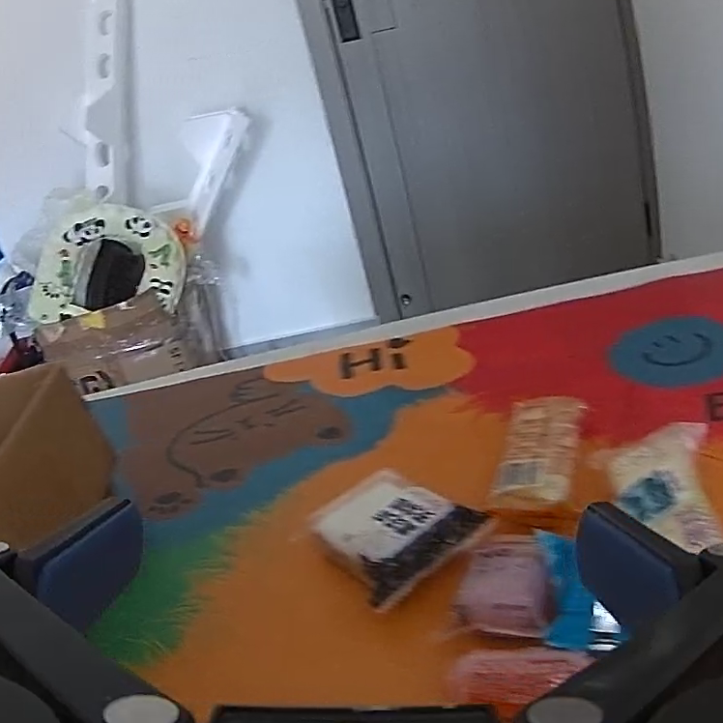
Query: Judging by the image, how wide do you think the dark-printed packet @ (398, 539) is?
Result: 55 mm.
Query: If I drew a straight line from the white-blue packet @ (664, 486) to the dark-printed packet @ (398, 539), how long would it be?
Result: 121 mm.
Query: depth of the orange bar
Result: 353 mm.
